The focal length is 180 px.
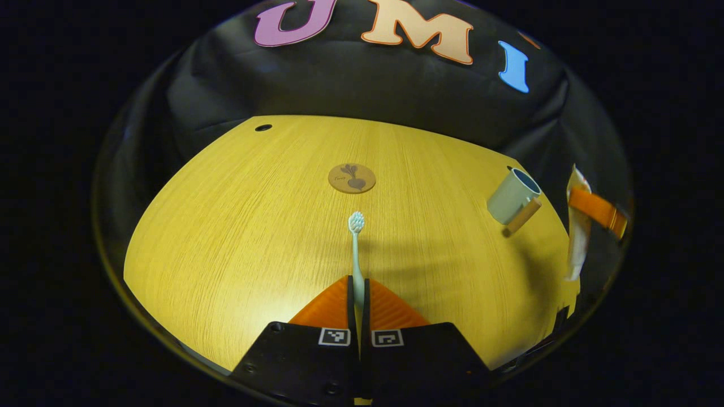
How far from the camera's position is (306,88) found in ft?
1.414

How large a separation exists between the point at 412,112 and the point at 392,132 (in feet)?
0.396

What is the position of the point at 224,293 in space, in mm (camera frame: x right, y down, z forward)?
(-166, 116, 146)

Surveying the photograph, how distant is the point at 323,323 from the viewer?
0.077 meters

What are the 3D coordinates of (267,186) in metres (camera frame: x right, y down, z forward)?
(-0.163, -0.042, 0.278)

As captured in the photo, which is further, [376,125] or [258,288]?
[376,125]

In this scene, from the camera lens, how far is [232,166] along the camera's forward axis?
1.004 feet

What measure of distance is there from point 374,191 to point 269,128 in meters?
0.411

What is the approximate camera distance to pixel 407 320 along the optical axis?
82 mm

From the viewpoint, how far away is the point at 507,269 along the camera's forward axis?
21.4cm

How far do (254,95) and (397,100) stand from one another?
48.7cm

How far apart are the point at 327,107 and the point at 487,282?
65.0 centimetres

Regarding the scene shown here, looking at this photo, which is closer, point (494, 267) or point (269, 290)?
point (269, 290)

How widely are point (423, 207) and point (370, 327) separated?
244 mm

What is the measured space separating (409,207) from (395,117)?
1.362ft

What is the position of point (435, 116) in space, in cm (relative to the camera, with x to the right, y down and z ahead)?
(24.6, -35.2, 49.9)

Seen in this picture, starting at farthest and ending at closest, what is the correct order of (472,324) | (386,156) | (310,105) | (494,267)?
1. (310,105)
2. (386,156)
3. (494,267)
4. (472,324)

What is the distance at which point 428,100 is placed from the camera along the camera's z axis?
0.453 metres

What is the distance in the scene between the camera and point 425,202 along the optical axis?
29.7 centimetres

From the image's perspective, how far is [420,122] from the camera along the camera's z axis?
529 millimetres

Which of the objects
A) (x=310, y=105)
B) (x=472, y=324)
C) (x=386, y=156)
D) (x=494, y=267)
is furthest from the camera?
(x=310, y=105)

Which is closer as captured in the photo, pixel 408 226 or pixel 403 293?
pixel 403 293

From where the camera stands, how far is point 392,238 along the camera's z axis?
24.0 cm
